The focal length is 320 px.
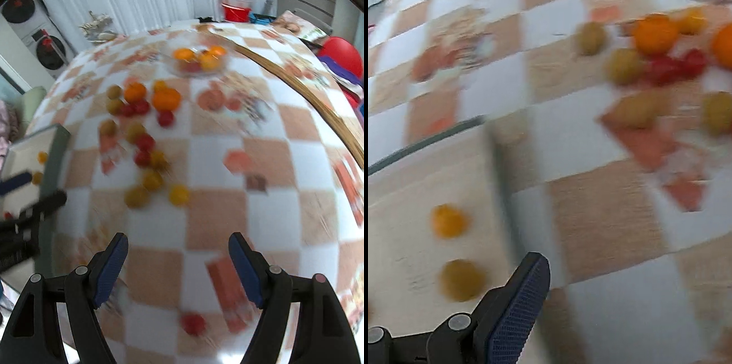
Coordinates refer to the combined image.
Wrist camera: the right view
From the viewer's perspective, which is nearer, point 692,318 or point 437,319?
point 692,318

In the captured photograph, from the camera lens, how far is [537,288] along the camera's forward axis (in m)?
0.11

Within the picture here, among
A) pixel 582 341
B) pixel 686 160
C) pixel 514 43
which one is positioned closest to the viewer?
pixel 582 341

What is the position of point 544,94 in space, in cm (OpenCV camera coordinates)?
(-0.6, -6.7, 24.3)

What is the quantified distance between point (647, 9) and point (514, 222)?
0.22 metres

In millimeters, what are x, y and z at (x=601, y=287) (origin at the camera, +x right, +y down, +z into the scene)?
(27, 59, 174)

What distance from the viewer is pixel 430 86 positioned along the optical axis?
0.29m

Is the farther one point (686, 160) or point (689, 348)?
point (686, 160)

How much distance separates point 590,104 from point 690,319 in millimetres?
157

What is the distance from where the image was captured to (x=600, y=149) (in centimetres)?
20.9

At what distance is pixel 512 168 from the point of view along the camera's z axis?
22.3cm

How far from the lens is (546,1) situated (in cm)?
29.9

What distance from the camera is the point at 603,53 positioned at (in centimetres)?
24.4

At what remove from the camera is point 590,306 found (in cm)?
17.2

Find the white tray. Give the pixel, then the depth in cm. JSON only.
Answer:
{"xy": [397, 159], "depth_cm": 21.6}

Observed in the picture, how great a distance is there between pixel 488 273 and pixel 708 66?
0.21m

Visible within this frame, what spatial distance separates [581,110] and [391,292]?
19.3 centimetres

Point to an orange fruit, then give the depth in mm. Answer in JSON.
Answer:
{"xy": [448, 221], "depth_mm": 197}

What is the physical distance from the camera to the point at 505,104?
25.1 cm
